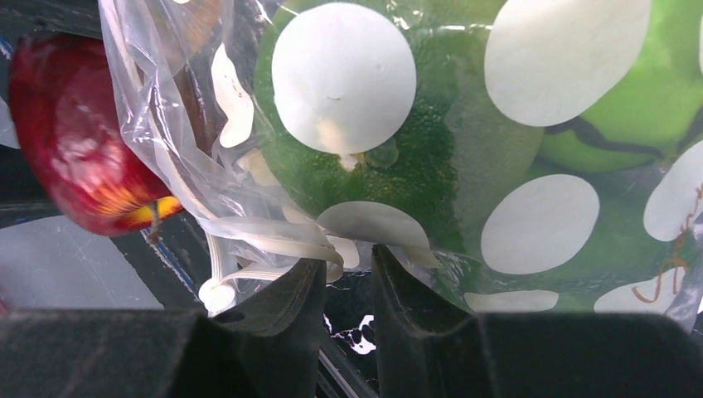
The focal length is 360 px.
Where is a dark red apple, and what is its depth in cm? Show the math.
Location: (106, 190)
Opposite edges: (32, 36), (127, 231)
Span in pixels = sqrt((127 - 32)^2 + (231 - 36)^2) = 217 px
Real span: about 8.2 cm
Depth = focal length * real span / span in pixels = 360 * 8.2 / 217 = 13.6 cm
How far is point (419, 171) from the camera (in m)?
0.095
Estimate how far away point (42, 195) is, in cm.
16.0
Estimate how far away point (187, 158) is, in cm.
11.3
